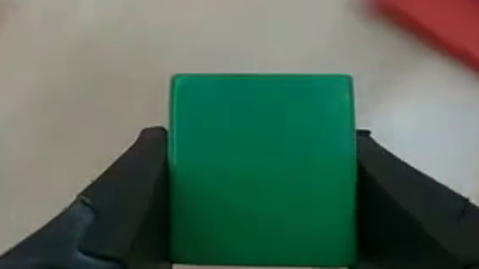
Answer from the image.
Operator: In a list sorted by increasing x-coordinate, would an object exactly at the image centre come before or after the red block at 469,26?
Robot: before
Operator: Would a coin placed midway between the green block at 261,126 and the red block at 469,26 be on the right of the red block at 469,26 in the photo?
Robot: no
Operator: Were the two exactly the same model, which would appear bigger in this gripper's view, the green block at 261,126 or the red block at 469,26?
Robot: the green block
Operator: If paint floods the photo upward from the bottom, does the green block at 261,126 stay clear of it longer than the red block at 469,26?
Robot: no
